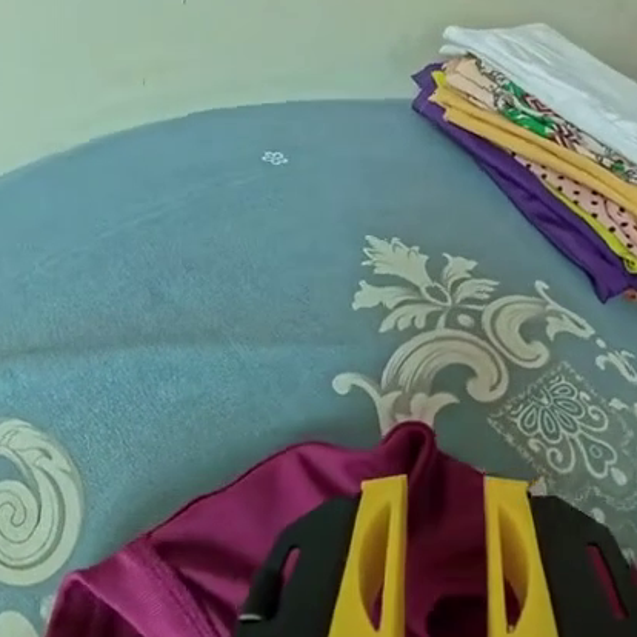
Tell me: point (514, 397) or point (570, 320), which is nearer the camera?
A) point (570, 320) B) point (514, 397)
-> B) point (514, 397)
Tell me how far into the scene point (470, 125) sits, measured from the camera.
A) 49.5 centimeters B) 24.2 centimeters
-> A) 49.5 centimeters
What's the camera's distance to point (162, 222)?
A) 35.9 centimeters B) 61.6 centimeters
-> A) 35.9 centimeters
